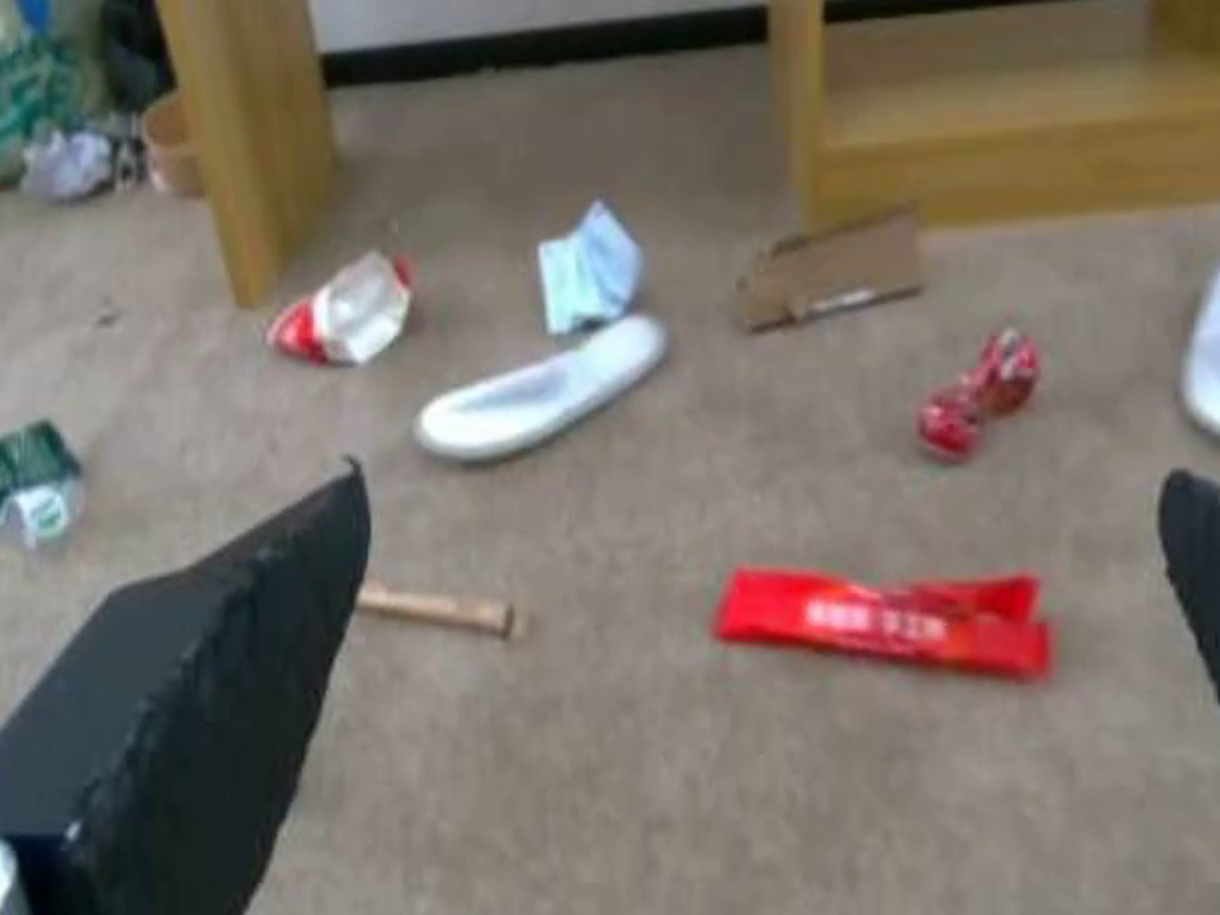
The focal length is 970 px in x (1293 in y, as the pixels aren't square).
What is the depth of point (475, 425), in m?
0.890
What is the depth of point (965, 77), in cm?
121.2
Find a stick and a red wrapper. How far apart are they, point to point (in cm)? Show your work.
Stick: pixel (483, 616), depth ≈ 74.7 cm
Red wrapper: pixel (959, 626), depth ≈ 67.6 cm
Gap in the image plane ≈ 34.6 cm
Depth gap = 74.7 - 67.6 = 7.1 cm
Distance = sqrt(gap in the image plane^2 + depth gap^2) = sqrt(34.6^2 + 7.1^2) = 35.3 cm
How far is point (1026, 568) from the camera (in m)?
0.749
